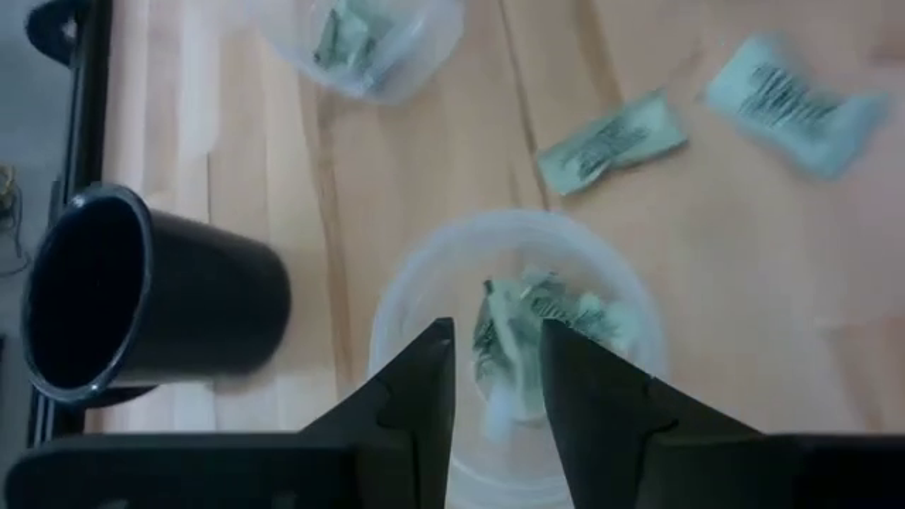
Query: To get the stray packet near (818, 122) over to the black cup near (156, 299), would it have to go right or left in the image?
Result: Left
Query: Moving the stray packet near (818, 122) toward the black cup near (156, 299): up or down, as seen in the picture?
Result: Down
